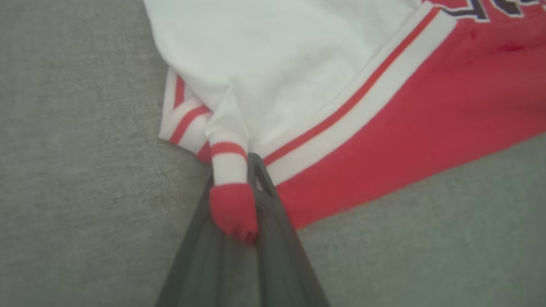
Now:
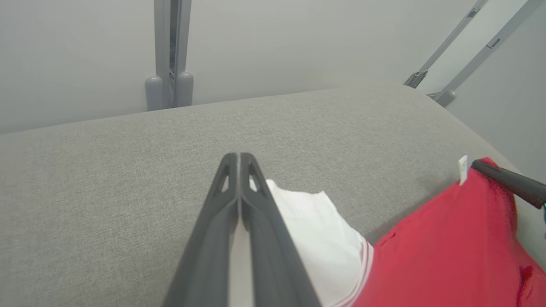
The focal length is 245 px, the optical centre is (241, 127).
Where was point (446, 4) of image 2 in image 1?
out of view
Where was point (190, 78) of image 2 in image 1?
out of view
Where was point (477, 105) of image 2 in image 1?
out of view
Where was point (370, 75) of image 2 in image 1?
out of view
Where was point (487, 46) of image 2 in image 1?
out of view
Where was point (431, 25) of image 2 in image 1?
out of view
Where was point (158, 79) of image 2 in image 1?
out of view
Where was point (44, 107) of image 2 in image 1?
out of view
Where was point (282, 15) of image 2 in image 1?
out of view
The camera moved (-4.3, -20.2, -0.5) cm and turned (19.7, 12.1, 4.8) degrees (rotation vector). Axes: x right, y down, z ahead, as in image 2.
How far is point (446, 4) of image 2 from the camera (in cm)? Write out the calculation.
Same point in image 1: out of view, so can't triangulate
Estimated depth: about 77.4 cm
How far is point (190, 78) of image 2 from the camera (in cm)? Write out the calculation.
Same point in image 1: out of view, so can't triangulate
Estimated depth: about 62.1 cm
